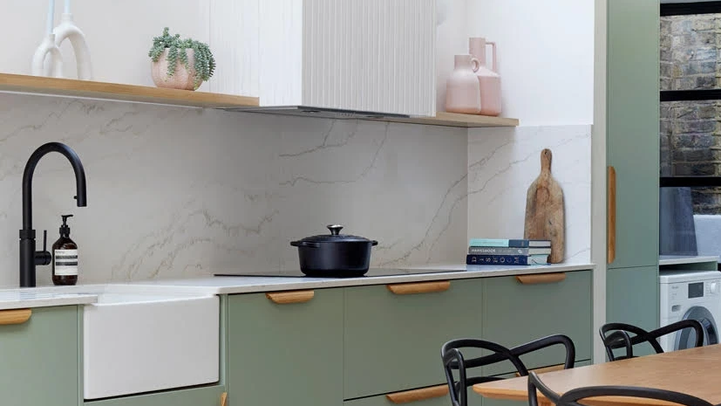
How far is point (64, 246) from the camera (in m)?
4.129
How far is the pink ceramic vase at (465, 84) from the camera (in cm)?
571.1
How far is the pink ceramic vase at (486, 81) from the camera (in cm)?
583.2
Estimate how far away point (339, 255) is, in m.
4.629
